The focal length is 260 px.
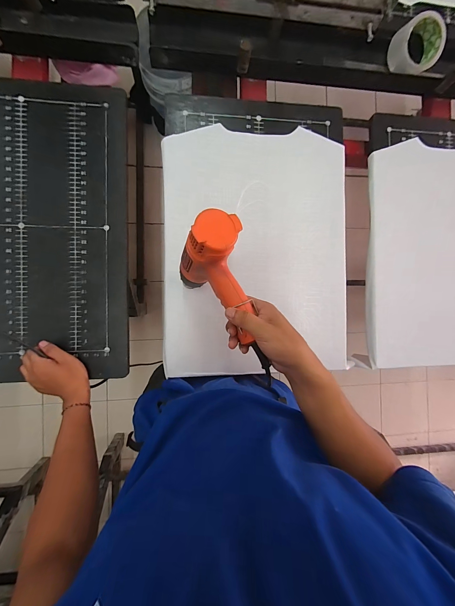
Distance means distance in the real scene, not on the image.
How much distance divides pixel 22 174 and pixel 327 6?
677mm

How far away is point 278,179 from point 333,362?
43.0 centimetres

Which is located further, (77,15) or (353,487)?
(77,15)

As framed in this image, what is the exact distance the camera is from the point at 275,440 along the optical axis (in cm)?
31.2

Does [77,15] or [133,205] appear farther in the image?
[133,205]

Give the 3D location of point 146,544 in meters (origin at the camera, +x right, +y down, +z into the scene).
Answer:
(-0.067, 0.200, 0.214)

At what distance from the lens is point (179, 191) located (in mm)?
554

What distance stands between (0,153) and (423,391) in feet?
7.404

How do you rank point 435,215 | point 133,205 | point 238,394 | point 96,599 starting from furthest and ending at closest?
1. point 133,205
2. point 435,215
3. point 238,394
4. point 96,599

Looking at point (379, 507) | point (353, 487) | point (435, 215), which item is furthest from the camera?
point (435, 215)

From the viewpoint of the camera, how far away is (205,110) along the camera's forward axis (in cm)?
56.0

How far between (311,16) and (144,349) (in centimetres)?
134.0

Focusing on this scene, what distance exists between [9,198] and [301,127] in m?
0.621

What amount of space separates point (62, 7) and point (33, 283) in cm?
54.8

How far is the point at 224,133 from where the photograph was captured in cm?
56.1

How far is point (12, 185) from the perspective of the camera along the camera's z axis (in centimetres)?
50.5

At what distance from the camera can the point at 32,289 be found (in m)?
0.506

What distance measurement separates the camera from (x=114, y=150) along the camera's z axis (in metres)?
0.540

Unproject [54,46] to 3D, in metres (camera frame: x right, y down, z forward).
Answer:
(-0.367, -0.544, 0.548)

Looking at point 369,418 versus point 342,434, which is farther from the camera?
point 369,418

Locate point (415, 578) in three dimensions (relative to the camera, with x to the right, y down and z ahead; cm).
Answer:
(13.1, 19.2, 18.1)

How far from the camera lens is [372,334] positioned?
2.050 feet

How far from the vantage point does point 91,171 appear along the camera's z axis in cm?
53.4
